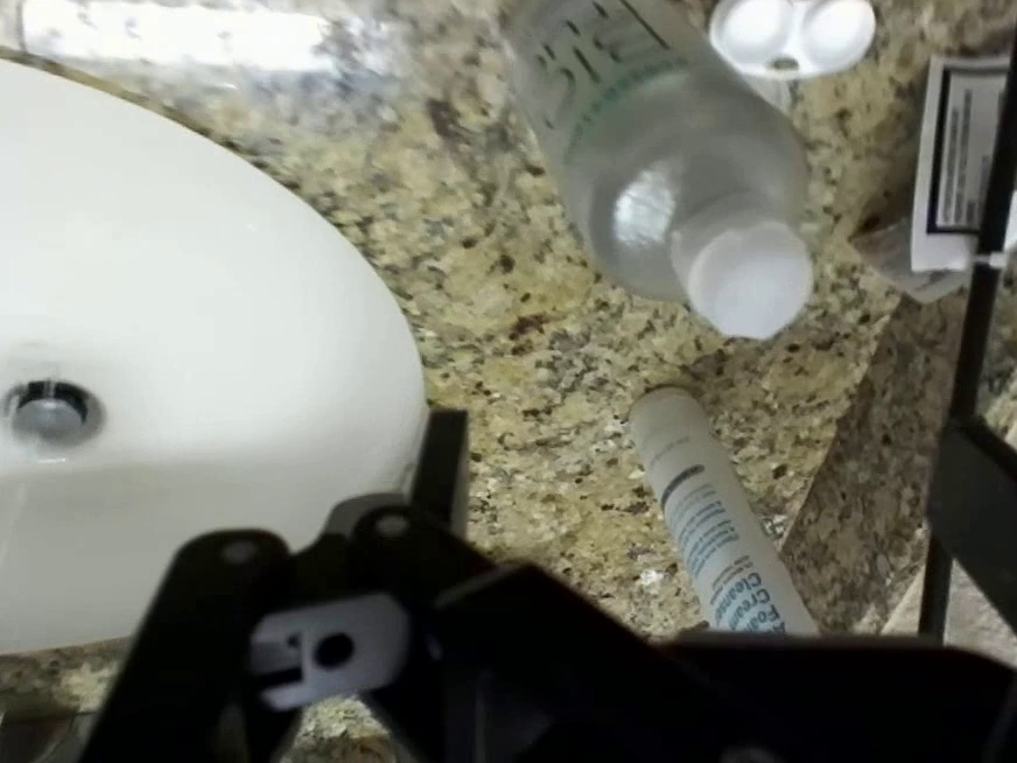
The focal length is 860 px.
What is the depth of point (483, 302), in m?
0.370
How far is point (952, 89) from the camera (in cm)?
34.6
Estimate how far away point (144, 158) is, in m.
0.303
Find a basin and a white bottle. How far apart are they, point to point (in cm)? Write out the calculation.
Basin: at (61, 259), depth ≈ 32.1 cm
White bottle: at (672, 148), depth ≈ 19.8 cm
Difference in the image plane ≈ 21.2 cm
Depth difference = 32.1 − 19.8 = 12.3 cm
Straight-line distance = √(difference in the image plane² + depth difference²) = √(21.2² + 12.3²) = 24.5 cm
